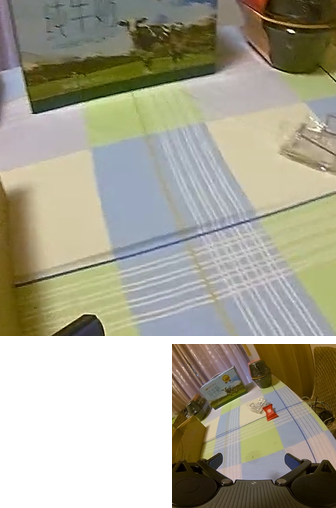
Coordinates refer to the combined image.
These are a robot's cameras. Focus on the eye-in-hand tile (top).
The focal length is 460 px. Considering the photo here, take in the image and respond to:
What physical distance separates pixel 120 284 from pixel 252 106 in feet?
1.044

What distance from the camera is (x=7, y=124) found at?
609 mm

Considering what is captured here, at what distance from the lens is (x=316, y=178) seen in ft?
1.579

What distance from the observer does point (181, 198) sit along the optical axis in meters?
0.473

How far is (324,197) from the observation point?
457 millimetres

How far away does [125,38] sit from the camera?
1.948ft

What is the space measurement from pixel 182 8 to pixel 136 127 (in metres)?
0.172

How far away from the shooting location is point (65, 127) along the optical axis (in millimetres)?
589

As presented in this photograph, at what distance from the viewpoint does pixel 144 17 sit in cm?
58.3

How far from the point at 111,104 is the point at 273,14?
25.9 cm

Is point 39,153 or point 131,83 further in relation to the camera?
point 131,83

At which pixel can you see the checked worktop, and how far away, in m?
(258,261), 0.400 m

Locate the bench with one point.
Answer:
[319, 261]

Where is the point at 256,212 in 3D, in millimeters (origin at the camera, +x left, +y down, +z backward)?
(-88, 44, -450)

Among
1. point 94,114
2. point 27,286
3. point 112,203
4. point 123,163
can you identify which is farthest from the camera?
point 94,114

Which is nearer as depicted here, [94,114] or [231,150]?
[231,150]

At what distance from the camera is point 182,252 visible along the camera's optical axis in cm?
41.7

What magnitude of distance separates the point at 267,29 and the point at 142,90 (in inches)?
7.84

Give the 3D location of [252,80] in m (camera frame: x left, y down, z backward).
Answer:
(-0.121, -0.130, -0.656)
